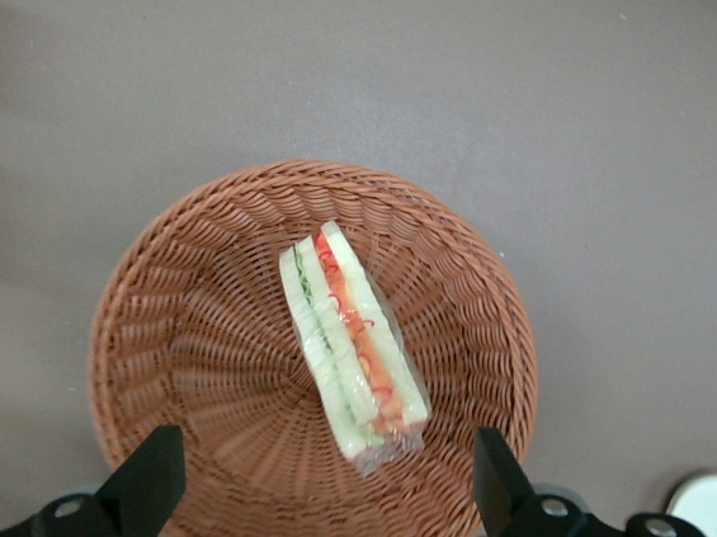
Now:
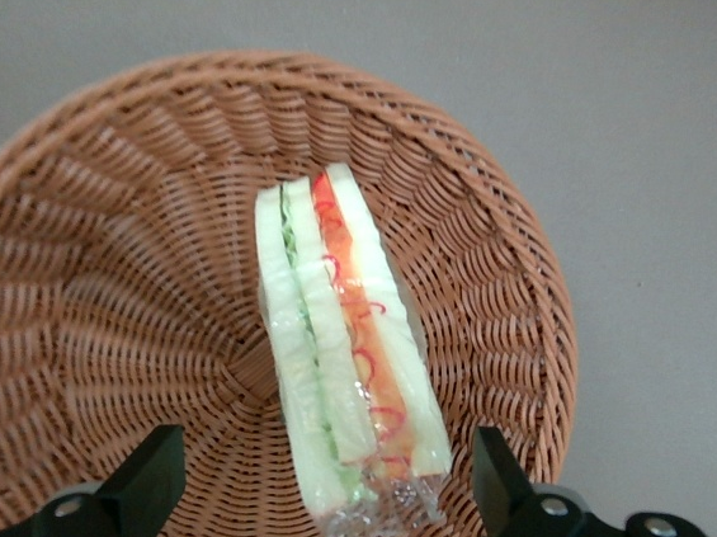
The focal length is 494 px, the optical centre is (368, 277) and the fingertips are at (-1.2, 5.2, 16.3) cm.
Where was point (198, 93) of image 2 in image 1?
[223, 204]
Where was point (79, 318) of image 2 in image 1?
[183, 365]
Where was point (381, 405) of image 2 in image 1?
[377, 386]
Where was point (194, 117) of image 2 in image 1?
[224, 217]
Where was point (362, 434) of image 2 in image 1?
[368, 406]
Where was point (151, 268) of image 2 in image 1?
[222, 321]
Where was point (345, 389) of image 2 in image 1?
[353, 381]
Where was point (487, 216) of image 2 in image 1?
[438, 236]
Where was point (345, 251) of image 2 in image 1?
[342, 289]
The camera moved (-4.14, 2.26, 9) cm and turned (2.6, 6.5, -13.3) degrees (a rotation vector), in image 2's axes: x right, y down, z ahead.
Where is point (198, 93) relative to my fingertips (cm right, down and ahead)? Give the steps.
Match in image 1: (223, 204)
Lens distortion: small
Corrected for the turn = (223, 204) rotated by (-2.6, -6.5, 13.3) degrees = (181, 185)
Shift in y = 185 − 93 = 92 px
Pixels from centre = 185 − 277 = -92 px
Depth = (focal length × move down − pixels from centre × move ahead) ÷ shift = (494 × 2.26 − (-92) × 9) ÷ 92 = (1116.44 − (-828)) ÷ 92 = 1944.44 ÷ 92 = 21.1 cm
Right of the camera = (x − centre x) × depth ÷ focal length = (198 − 368) × 21.1 ÷ 494 = -7.3 cm
Down from the camera = (y − centre y) × depth ÷ focal length = (93 − 277) × 21.1 ÷ 494 = -7.9 cm
Offset = (right, down, depth) − fingertips = (-7.3, -7.9, 21.1) − (-1.2, 5.2, 16.3) = (-6.1, -13.1, 4.8) cm
Would the fingertips close on that exact spot? no
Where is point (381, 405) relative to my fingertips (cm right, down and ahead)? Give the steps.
Match in image 1: (377, 386)
Lens distortion: small
Corrected for the turn = (377, 386) rotated by (-2.6, -6.5, 13.3) degrees = (293, 403)
Shift in x = 293 − 381 = -88 px
Pixels from centre = 293 − 368 = -75 px
Depth = (focal length × move right − pixels from centre × move ahead) ÷ shift = (494 × (-4.14) − (-75) × 9) ÷ (-88) = (-2045.16 − (-675)) ÷ (-88) = -1370.16 ÷ (-88) = 15.6 cm
Right of the camera = (x − centre x) × depth ÷ focal length = (381 − 368) × 15.6 ÷ 494 = 0.4 cm
Down from the camera = (y − centre y) × depth ÷ focal length = (405 − 277) × 15.6 ÷ 494 = 4.0 cm
Offset = (right, down, depth) − fingertips = (0.4, 4.0, 15.6) − (-1.2, 5.2, 16.3) = (1.6, -1.2, -0.7) cm
Would the fingertips close on that exact spot? maybe
